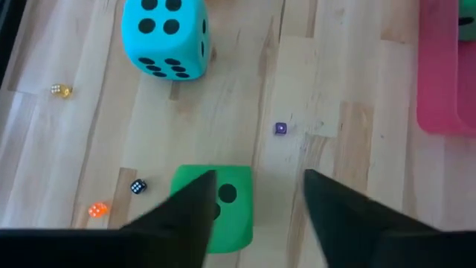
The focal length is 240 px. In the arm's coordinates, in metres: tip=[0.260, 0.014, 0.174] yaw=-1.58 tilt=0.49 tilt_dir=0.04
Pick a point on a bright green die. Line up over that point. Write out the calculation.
Bright green die: pixel (232, 231)
Spot straight below the gripper: (252, 173)
Gap right in the image: about -0.021 m
Gap up in the image: about -0.050 m
Image right, in the arm's axes = (cos(yaw), sin(yaw)) = (cos(-1.58), sin(-1.58)) = (-0.009, -1.000)
Image up, in the arm's axes = (-sin(yaw), cos(yaw)) = (1.000, -0.009)
Move = gap right * image right + gap up * image up = -0.021 * (-0.009, -1.000) + (-0.050) * (1.000, -0.009) = (-0.050, 0.021) m
Target = tip + move = (0.260, 0.014) + (-0.050, 0.021) = (0.210, 0.035) m
Length of the move = sqrt((-0.050)^2 + 0.021^2) = 0.054 m
Lined up to begin with (within 0.02 m)? 0.054 >= 0.02, so no
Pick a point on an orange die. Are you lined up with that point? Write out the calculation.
Orange die: pixel (98, 209)
Spot straight below the gripper: (252, 173)
Gap right in the image: about -0.185 m
Gap up in the image: about -0.043 m
Image right, in the arm's axes = (cos(yaw), sin(yaw)) = (cos(-1.58), sin(-1.58)) = (-0.009, -1.000)
Image up, in the arm's axes = (-sin(yaw), cos(yaw)) = (1.000, -0.009)
Move = gap right * image right + gap up * image up = -0.185 * (-0.009, -1.000) + (-0.043) * (1.000, -0.009) = (-0.041, 0.185) m
Target = tip + move = (0.260, 0.014) + (-0.041, 0.185) = (0.219, 0.199) m
Length of the move = sqrt((-0.041)^2 + 0.185^2) = 0.189 m
Lined up (within 0.02 m)? 0.189 >= 0.02, so no
